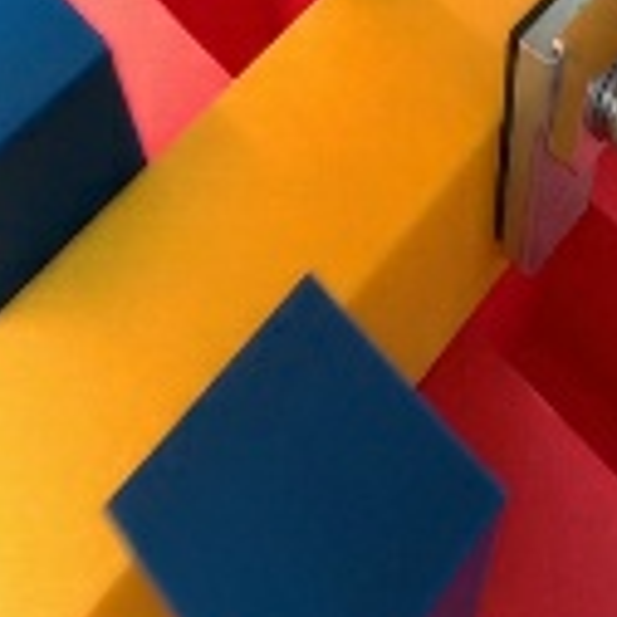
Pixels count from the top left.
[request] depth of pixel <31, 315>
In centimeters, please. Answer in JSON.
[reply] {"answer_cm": 11.2}
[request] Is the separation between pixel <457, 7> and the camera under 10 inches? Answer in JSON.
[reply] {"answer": true}
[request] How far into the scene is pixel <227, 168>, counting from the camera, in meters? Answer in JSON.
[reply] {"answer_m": 0.118}
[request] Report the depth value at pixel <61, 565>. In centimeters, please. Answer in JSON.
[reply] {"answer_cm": 9.6}
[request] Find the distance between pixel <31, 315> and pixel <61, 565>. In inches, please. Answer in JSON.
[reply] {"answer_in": 1.1}
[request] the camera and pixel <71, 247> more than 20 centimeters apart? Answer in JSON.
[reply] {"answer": false}
